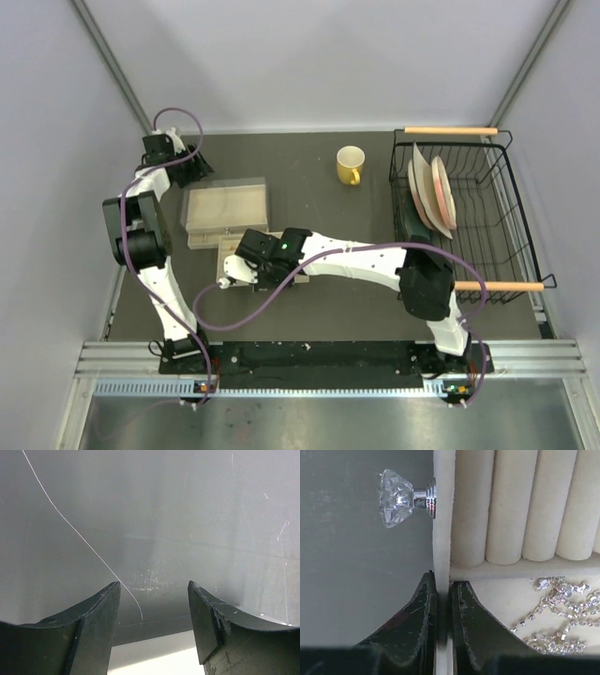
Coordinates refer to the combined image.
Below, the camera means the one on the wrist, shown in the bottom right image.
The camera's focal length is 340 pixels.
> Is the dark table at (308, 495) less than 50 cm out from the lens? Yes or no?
yes
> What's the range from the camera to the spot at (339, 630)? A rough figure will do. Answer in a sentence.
The depth is 26 cm.
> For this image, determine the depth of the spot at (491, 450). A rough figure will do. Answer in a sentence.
It's about 15 cm away.
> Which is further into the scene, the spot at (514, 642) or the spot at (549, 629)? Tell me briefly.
The spot at (549, 629), I'd say.
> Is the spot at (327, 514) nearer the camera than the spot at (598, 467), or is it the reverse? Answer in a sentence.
The spot at (598, 467) is the nearer one.
